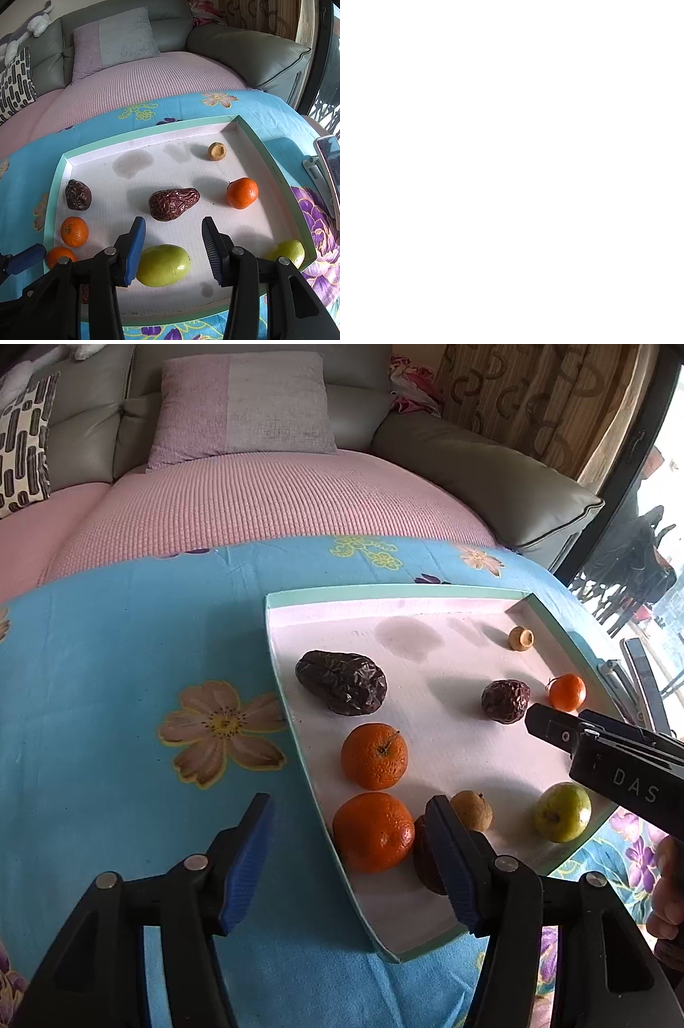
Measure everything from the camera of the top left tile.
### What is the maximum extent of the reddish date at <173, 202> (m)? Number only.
0.053

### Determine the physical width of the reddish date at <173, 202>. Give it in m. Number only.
0.030

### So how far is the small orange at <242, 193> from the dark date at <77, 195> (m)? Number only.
0.184

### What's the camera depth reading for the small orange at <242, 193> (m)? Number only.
0.153

